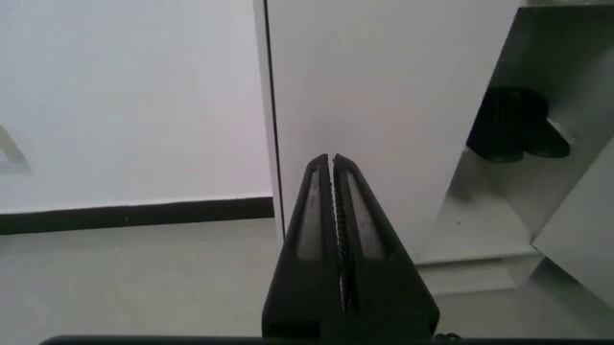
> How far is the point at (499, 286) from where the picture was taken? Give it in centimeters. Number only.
62.0
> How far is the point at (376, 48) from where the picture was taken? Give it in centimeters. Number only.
28.5
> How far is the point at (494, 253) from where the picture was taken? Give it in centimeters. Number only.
54.3
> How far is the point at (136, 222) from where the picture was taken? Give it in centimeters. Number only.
73.9
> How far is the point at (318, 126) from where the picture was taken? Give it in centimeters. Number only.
32.9
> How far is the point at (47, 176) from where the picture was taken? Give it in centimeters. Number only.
65.3
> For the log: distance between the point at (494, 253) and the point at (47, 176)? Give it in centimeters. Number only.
88.6
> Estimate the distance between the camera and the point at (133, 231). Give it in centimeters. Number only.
73.9
